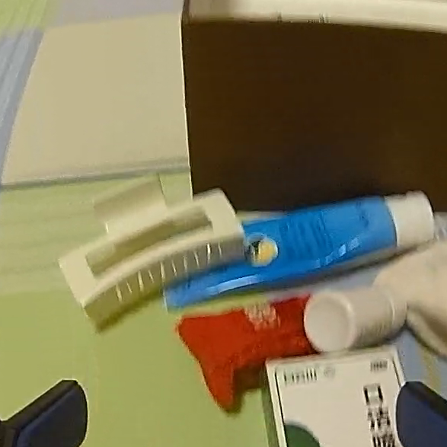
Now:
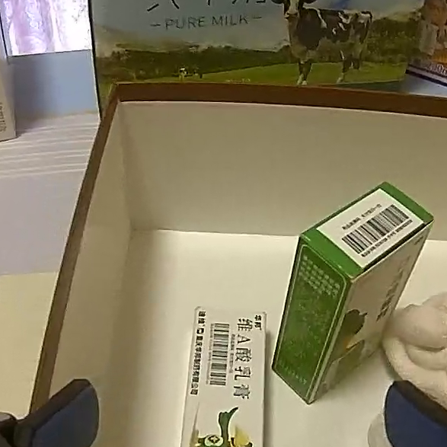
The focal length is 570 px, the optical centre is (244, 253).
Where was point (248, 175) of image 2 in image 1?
out of view
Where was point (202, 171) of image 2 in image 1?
out of view
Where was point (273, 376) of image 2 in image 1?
hidden
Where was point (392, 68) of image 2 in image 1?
out of view
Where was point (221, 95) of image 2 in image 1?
out of view
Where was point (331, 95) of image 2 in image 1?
out of view
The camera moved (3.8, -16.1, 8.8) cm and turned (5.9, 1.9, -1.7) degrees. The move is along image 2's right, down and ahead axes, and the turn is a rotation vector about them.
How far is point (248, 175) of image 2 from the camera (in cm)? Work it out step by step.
Same point in image 1: out of view, so can't triangulate
Depth ≈ 34.0 cm
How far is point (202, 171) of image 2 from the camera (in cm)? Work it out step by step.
Same point in image 1: out of view, so can't triangulate
Depth ≈ 33.9 cm
